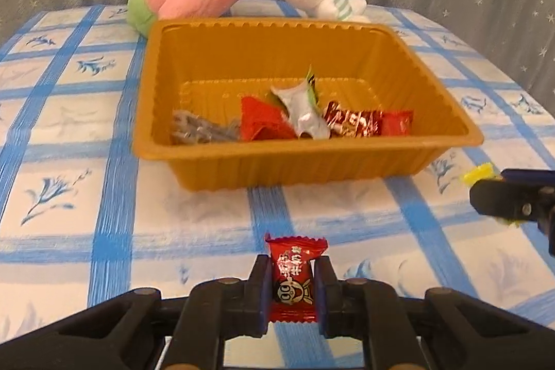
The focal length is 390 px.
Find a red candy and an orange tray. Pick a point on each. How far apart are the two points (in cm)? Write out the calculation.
Red candy: pixel (295, 280), depth: about 14.2 cm
Orange tray: pixel (310, 167), depth: about 28.5 cm
Difference in the image plane: about 4.6 cm
Depth difference = 28.5 - 14.2 = 14.3 cm
Distance = sqrt(difference in the image plane^2 + depth difference^2) = sqrt(4.6^2 + 14.3^2) = 15.0 cm
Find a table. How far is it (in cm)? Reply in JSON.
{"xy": [48, 164], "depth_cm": 28.3}
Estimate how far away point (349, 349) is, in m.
0.209
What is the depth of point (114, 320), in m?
0.079
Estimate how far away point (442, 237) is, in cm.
28.6
